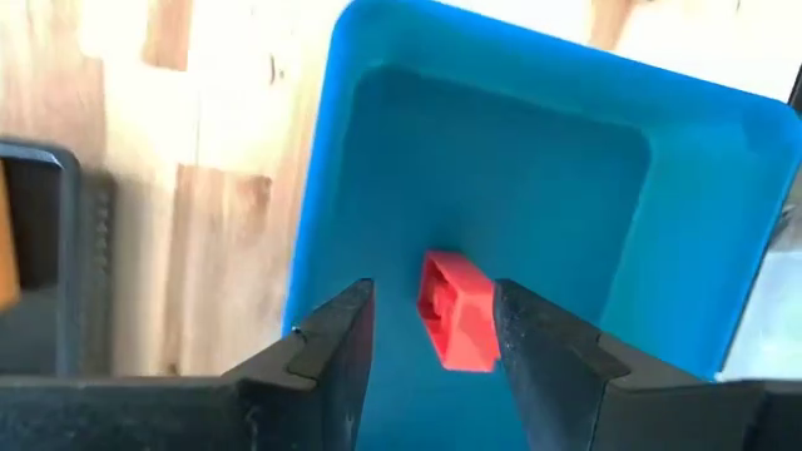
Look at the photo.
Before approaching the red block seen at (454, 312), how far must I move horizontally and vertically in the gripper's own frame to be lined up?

In gripper coordinates, pointing the fingers straight at the red block seen at (454, 312) calls for a shift of 0.3 inches right and 0.9 inches down.

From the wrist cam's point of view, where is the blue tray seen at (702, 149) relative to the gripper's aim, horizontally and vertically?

Shift 5.3 inches right and 1.0 inches up.

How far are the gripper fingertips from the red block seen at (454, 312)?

The fingertips are 1.6 inches from the red block seen at (454, 312).

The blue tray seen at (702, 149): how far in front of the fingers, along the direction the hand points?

Approximately 3.9 inches.

